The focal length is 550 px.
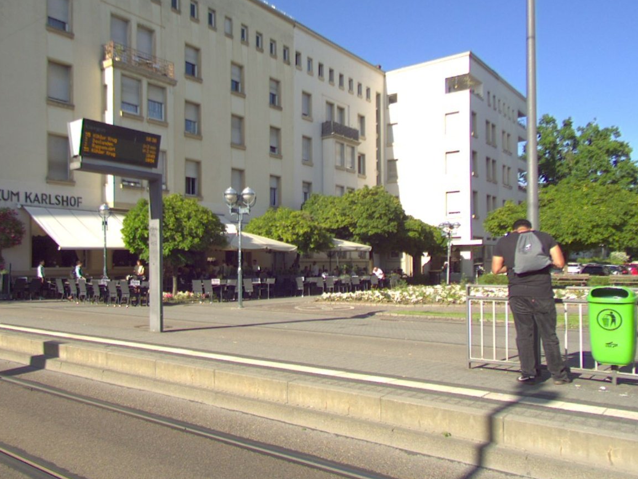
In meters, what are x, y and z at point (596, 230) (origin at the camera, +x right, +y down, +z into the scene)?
(14.13, -0.44, 30.86)

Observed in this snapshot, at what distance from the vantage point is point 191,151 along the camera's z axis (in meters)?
31.2

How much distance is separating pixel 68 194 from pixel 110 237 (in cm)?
309

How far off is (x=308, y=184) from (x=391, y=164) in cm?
1292

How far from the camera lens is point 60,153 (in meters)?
24.5

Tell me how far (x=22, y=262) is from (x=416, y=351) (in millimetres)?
20129

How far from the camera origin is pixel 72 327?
33.9ft

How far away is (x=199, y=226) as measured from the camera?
68.9 ft

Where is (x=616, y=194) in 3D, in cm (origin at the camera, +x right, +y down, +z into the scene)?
(1573, -232, 3227)

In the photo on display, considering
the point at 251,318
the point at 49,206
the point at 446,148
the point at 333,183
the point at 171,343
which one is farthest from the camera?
the point at 446,148

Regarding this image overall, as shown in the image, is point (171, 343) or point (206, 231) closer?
point (171, 343)

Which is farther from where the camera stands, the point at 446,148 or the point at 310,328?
the point at 446,148

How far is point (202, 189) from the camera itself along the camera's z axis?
31855 mm

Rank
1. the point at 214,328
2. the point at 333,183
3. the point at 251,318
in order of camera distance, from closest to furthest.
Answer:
the point at 214,328
the point at 251,318
the point at 333,183

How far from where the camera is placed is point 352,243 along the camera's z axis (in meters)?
35.7

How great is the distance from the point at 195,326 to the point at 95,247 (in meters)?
12.6

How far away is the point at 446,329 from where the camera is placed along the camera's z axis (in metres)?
12.1

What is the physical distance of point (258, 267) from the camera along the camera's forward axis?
1203 inches

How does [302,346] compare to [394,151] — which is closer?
[302,346]

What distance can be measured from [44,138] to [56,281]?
6.30m

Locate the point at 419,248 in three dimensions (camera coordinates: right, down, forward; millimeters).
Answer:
(7124, 704, 41455)

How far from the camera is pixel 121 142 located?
901cm

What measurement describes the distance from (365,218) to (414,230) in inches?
141
